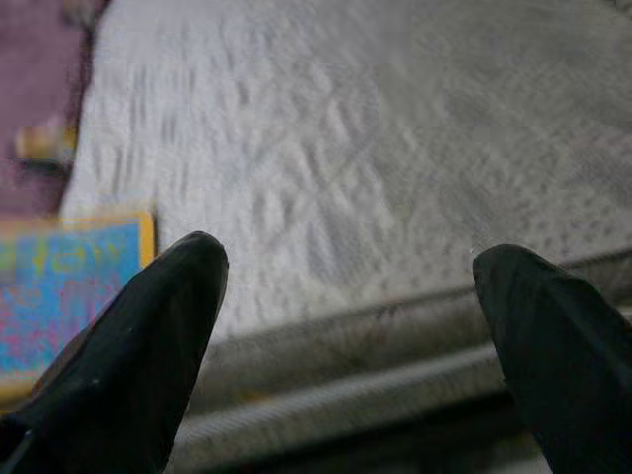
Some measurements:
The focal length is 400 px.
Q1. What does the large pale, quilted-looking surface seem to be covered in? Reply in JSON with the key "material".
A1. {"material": "fabric"}

Q2. If I'm looking through this camera, how far away is pixel 363,295?
A2. 34.5 centimeters.

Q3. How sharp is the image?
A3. The image is blurry, with much of the scene out of focus.

Q4. Does pixel 125,228 appear deeper in the image than pixel 120,47? Reply YES or NO.
A4. NO.

Q5. Find the difference in distance from the camera, pixel 331,156 versus the spot at pixel 69,286.
A5. 12.2 centimeters.

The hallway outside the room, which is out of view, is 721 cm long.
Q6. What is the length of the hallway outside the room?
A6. 721 cm

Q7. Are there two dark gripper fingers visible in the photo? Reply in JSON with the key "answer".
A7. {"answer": "yes"}

